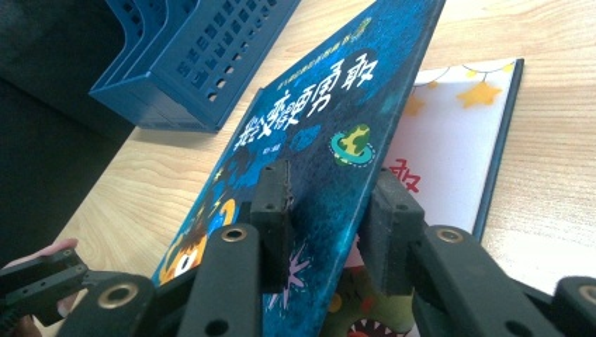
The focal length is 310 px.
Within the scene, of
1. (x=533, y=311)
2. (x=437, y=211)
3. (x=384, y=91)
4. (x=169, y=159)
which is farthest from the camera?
(x=169, y=159)

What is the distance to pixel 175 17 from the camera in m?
0.367

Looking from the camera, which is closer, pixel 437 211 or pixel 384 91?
pixel 384 91

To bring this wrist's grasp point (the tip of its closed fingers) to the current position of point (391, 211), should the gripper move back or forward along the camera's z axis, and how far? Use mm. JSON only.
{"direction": "back", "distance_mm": 40}

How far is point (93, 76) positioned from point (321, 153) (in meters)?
1.205

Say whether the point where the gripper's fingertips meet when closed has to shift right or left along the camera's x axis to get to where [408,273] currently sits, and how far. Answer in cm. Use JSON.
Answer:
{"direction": "right", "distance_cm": 1.8}

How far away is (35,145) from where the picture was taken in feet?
3.135

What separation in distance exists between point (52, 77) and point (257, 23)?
0.975 metres

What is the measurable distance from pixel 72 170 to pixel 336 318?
1.175 meters

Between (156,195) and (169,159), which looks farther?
(169,159)

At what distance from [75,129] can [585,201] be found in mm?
1258

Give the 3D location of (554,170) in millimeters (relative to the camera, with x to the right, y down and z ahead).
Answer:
(108, 1, 128)

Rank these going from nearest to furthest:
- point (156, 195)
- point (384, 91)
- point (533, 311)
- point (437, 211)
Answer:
1. point (533, 311)
2. point (384, 91)
3. point (437, 211)
4. point (156, 195)

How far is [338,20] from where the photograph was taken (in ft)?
1.005

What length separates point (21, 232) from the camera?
0.934 m

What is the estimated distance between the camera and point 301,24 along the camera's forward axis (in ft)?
1.161

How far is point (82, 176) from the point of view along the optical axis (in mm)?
1044

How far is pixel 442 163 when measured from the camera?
0.523ft

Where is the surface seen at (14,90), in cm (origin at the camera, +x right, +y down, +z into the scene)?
(-85.8, -23.6, 92.2)

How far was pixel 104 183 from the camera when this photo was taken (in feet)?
1.575

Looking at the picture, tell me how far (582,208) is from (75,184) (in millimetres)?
1258

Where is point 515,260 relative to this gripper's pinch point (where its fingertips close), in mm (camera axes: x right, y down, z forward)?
(77, 30, 8)

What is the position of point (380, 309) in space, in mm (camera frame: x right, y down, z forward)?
(34, 58, 124)

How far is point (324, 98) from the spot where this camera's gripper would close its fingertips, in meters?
0.073

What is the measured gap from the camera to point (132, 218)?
0.349 m

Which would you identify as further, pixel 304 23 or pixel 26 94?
pixel 26 94

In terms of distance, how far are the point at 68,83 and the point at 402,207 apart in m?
1.249
